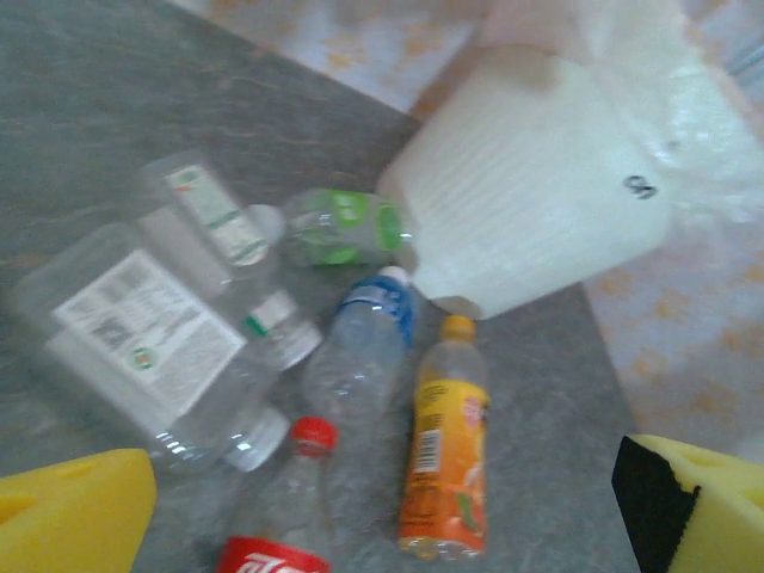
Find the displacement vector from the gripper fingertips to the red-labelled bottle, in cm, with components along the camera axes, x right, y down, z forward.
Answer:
[-5.4, 10.2, 16.8]
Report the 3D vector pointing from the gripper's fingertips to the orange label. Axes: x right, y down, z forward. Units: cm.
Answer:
[4.7, 11.7, 23.7]
